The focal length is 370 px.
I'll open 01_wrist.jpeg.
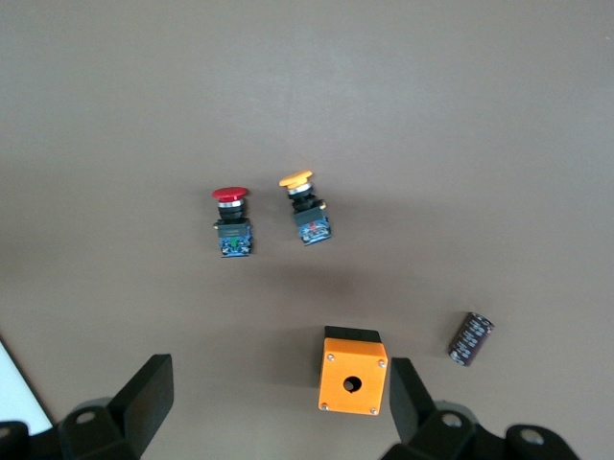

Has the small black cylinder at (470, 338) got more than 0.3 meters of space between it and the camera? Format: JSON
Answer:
{"value": true}
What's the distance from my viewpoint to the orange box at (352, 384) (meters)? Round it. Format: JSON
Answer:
{"value_m": 0.44}
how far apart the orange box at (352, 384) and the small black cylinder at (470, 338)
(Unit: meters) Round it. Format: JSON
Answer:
{"value_m": 0.16}
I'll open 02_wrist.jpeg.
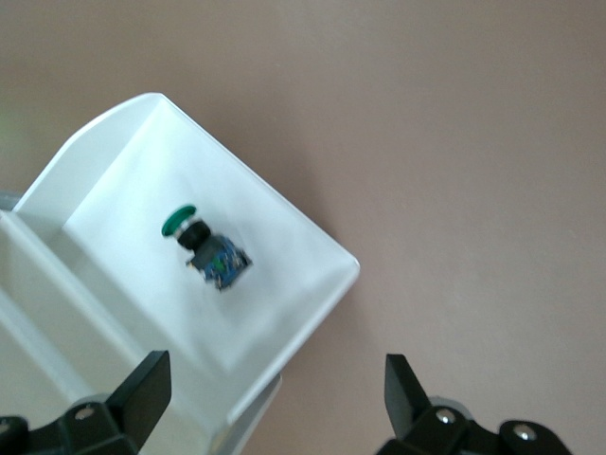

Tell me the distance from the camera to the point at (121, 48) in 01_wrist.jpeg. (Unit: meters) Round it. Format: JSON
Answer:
{"value_m": 0.41}
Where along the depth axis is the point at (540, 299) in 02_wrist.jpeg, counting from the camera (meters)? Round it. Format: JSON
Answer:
{"value_m": 0.36}
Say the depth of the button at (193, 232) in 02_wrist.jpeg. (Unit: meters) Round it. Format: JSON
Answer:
{"value_m": 0.32}
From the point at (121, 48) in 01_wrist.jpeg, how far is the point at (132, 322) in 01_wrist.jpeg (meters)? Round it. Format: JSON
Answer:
{"value_m": 0.33}
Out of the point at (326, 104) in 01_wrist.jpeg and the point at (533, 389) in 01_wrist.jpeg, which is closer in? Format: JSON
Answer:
{"value": "point at (326, 104) in 01_wrist.jpeg"}
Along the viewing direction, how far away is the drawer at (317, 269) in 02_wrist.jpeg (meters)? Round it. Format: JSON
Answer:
{"value_m": 0.33}
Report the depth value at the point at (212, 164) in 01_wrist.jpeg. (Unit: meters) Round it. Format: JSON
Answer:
{"value_m": 0.43}
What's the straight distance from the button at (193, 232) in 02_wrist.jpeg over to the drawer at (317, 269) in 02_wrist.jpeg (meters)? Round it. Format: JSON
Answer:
{"value_m": 0.11}
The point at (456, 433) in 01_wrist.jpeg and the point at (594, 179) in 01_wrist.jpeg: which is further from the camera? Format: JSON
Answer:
{"value": "point at (594, 179) in 01_wrist.jpeg"}
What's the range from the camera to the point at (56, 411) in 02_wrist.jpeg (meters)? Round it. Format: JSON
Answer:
{"value_m": 0.28}
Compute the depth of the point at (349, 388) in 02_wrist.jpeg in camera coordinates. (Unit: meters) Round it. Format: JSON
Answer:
{"value_m": 0.39}
